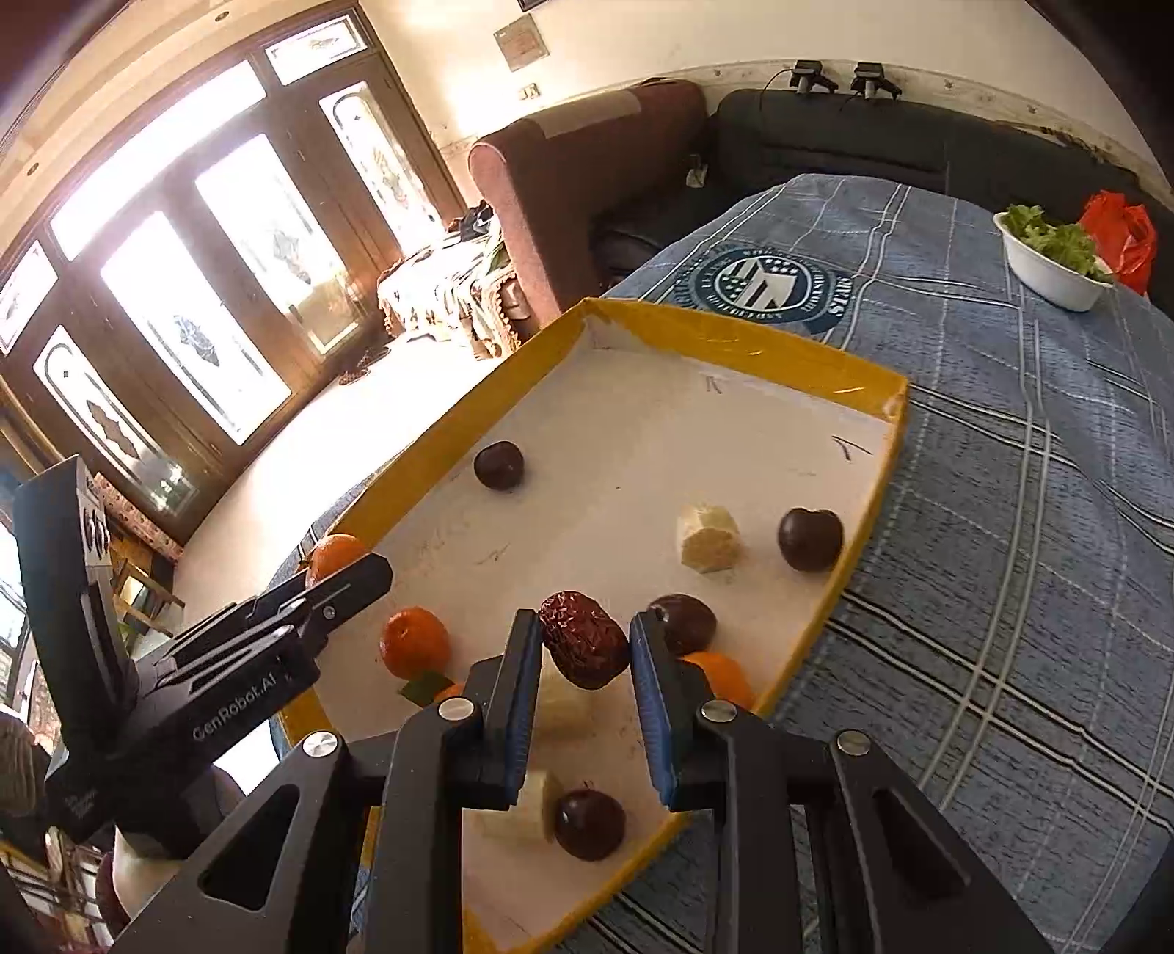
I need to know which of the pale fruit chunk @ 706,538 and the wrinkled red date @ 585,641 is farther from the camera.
The pale fruit chunk is further.

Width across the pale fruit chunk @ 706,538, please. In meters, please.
Looks like 0.026m.

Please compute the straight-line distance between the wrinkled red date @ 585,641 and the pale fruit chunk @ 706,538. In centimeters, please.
Around 8.7cm, point to point.

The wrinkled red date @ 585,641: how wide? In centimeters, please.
Roughly 1.9cm.

